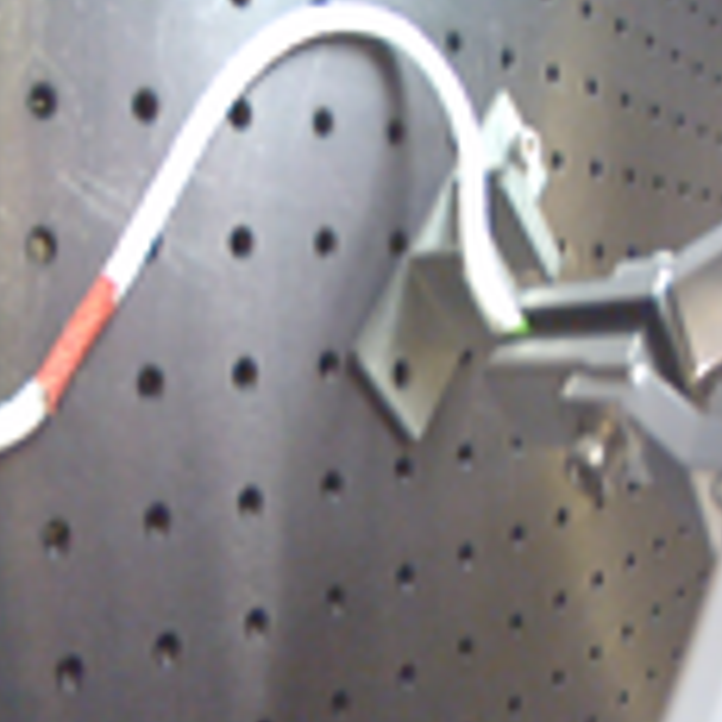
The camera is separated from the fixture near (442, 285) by 18.2 cm.
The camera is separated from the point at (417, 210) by 19.0 cm.
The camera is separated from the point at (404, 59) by 18.6 cm.
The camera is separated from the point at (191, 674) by 15.4 cm.
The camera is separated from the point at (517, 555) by 21.9 cm.
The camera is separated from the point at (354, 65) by 17.6 cm.
